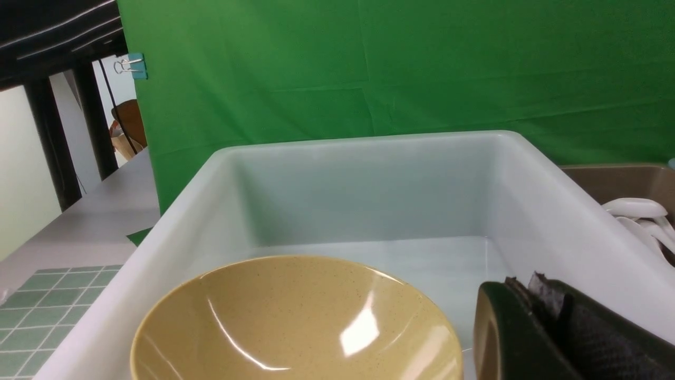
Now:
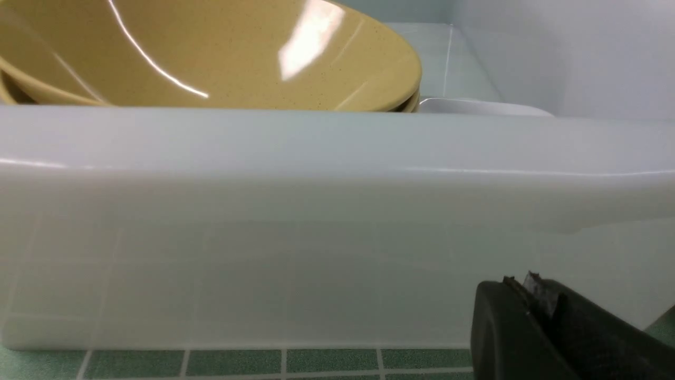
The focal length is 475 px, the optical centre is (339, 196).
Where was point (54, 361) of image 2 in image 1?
out of view
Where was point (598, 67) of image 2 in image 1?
hidden
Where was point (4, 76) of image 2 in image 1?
out of view
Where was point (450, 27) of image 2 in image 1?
[484, 240]
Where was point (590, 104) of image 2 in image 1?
hidden
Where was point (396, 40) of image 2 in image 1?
[436, 316]
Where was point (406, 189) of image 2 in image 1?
out of view
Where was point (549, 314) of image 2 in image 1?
on the gripper
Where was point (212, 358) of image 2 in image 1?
out of view
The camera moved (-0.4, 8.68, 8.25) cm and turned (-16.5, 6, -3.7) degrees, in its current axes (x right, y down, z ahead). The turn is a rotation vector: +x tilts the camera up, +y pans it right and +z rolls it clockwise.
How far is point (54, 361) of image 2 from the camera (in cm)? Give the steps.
In image 1: out of view, so can't triangulate
Depth ≈ 22.8 cm
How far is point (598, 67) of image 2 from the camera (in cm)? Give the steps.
In image 1: hidden, so can't triangulate
Depth ≈ 31.3 cm
